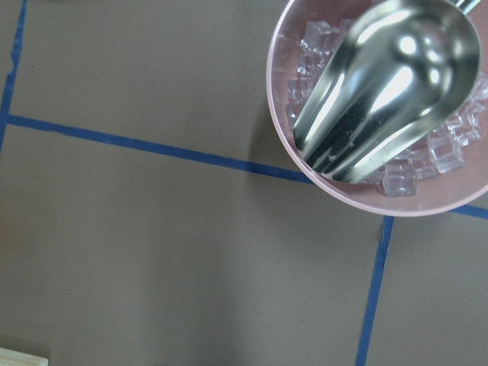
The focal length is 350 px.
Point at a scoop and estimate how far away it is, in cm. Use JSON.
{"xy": [402, 72], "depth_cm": 24.8}
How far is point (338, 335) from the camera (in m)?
0.35
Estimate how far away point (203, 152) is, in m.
0.35
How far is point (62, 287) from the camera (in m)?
0.35
